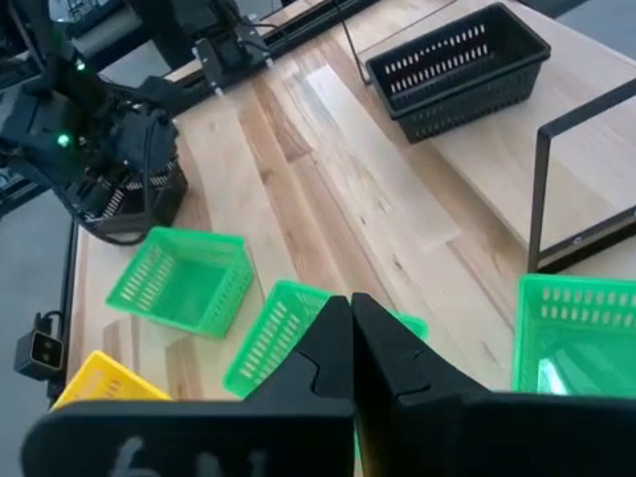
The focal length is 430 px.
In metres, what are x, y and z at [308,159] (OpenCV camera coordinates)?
(-0.014, -0.109, 0.594)

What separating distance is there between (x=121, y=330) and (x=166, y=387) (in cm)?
12.0

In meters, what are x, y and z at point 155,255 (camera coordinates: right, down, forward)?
(-0.204, 0.021, 0.532)

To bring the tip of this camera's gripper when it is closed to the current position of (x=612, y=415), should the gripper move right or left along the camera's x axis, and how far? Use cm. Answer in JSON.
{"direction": "right", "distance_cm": 1.7}

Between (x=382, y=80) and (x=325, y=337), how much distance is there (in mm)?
478

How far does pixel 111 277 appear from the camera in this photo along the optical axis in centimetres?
59.4

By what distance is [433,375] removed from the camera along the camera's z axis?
6.5 centimetres

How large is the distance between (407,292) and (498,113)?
0.220m

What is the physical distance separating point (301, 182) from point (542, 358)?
0.347 metres

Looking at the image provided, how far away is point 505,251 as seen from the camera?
416 millimetres

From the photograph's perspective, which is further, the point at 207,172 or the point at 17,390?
the point at 17,390

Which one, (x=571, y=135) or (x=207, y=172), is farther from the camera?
(x=207, y=172)

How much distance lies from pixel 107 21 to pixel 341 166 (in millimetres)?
933

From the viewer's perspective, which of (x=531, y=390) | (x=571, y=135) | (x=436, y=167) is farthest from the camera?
(x=436, y=167)

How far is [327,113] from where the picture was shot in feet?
2.105

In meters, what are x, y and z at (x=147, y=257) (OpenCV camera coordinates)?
(-0.211, 0.024, 0.524)

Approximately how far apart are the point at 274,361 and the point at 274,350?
1.1 cm

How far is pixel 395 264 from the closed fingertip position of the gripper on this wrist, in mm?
347

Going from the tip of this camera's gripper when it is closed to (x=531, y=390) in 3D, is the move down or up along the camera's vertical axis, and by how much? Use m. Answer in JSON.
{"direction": "down", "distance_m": 0.093}

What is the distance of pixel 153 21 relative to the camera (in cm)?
107.4

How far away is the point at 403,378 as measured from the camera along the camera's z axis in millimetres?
65

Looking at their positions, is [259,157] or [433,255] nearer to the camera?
[433,255]

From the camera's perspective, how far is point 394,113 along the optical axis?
425 millimetres

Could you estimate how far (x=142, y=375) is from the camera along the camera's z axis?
0.478m

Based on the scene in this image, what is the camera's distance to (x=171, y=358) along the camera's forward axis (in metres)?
0.477

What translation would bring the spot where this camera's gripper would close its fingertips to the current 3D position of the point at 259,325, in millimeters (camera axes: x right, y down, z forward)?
(-61, 61, 286)

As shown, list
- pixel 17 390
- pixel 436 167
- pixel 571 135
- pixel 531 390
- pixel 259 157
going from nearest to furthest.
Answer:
pixel 531 390 < pixel 571 135 < pixel 436 167 < pixel 259 157 < pixel 17 390
